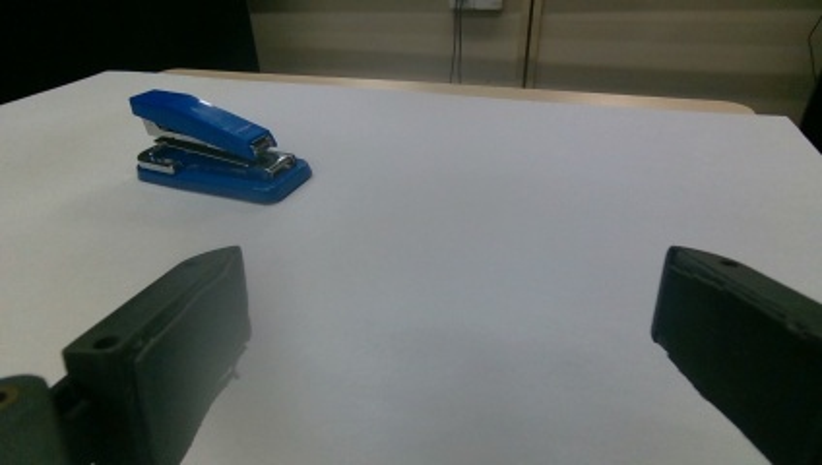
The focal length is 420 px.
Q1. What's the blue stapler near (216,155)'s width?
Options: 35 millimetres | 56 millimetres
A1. 56 millimetres

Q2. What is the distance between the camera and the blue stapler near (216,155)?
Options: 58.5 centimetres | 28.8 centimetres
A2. 28.8 centimetres

